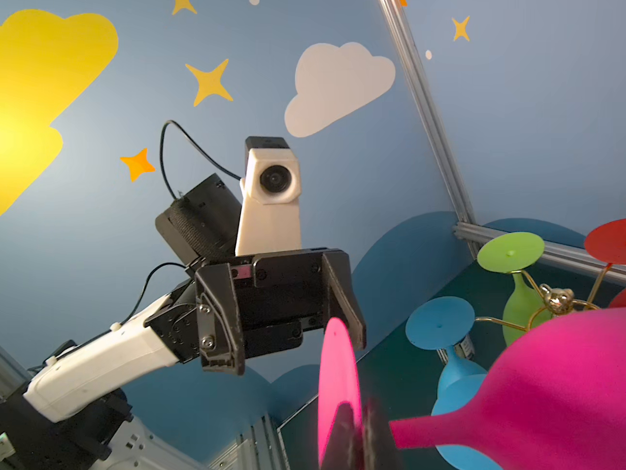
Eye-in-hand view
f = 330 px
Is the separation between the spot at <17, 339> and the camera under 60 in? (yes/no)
Yes.

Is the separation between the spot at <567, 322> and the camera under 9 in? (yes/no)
Yes.

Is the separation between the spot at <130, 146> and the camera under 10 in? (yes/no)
No.

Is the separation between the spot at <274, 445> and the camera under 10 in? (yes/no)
No.

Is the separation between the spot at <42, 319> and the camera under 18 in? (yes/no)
No.

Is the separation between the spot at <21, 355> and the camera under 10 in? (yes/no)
No.

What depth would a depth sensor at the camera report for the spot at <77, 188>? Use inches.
26.5

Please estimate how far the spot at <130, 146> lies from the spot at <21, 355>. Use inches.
16.5

